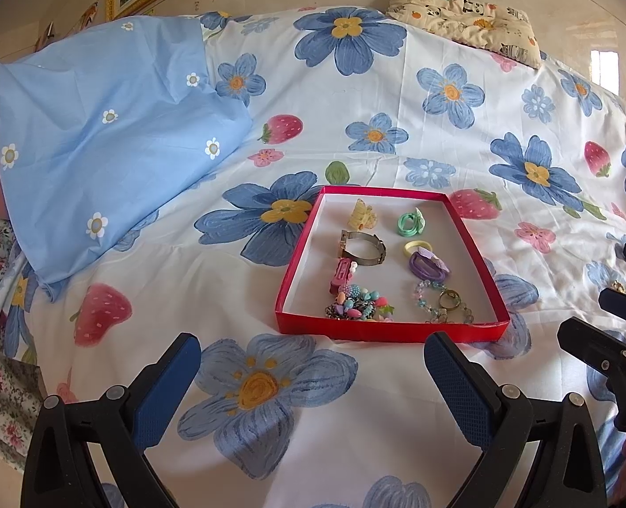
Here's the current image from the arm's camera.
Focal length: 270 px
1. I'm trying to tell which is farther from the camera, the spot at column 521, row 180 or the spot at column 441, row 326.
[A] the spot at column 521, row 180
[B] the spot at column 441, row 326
[A] the spot at column 521, row 180
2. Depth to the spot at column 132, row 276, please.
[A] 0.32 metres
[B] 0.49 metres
[A] 0.32 metres
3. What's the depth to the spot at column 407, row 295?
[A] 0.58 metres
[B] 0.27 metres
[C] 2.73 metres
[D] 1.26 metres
[B] 0.27 metres
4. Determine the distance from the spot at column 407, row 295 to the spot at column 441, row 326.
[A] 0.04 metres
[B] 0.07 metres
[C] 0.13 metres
[B] 0.07 metres
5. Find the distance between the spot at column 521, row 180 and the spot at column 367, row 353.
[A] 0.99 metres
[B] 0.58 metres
[B] 0.58 metres
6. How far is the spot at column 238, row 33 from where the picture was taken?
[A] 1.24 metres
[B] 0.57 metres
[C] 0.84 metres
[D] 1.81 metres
[B] 0.57 metres
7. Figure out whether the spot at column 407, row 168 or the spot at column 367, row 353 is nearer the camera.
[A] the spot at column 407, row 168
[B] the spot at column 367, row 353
[B] the spot at column 367, row 353
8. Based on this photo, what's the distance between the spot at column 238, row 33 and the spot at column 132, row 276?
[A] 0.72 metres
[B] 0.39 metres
[A] 0.72 metres
